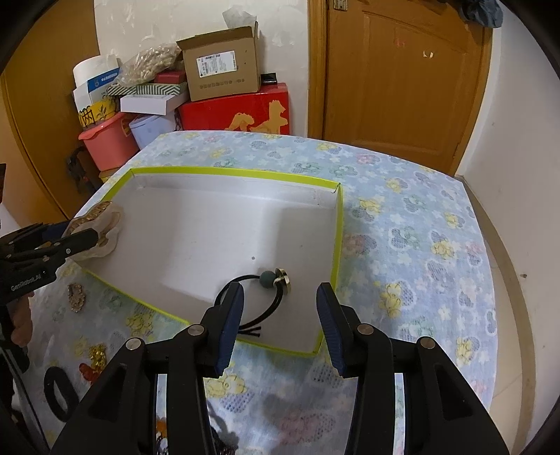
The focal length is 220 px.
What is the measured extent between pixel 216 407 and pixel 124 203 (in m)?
0.27

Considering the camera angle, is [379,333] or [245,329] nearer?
[379,333]

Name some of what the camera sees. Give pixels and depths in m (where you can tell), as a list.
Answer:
- gold charm [283, 280]: 0.152 m
- gold brooch [75, 296]
- black scrunchie [59, 391]

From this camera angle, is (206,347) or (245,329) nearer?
(206,347)

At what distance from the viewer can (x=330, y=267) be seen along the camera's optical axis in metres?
0.17

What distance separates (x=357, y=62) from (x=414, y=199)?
2.352 feet

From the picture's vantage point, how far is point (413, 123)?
0.75m

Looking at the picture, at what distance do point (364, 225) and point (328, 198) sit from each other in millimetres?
45

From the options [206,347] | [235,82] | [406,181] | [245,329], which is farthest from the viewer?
[235,82]

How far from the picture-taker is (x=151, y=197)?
242 millimetres

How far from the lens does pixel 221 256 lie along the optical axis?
0.18 m

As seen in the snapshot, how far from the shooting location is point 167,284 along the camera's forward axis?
167 millimetres

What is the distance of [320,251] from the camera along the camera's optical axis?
0.18 m

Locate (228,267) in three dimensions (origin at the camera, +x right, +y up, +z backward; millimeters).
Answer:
(-42, -27, -176)

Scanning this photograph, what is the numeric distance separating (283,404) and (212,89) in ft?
2.64

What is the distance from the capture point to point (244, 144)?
1.016 ft

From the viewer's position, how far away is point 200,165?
281 mm

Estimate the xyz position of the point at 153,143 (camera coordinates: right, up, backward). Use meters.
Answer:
(-0.260, 0.190, -0.362)
